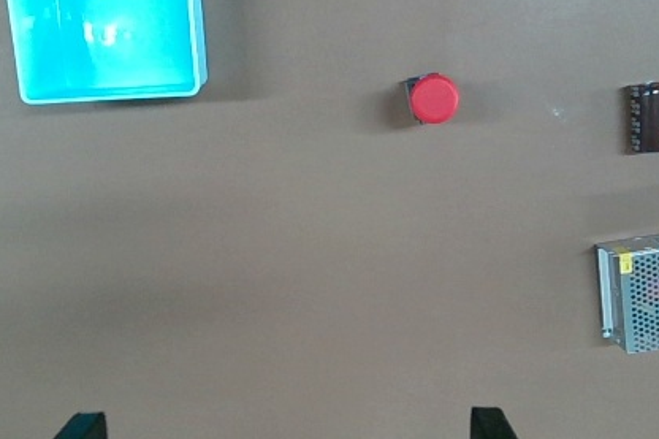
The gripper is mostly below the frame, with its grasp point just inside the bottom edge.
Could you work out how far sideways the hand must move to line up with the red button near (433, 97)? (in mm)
Right: 90 millimeters.
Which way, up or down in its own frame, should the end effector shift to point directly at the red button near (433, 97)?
Up.
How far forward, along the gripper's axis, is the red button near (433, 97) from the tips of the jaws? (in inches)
13.1 inches.
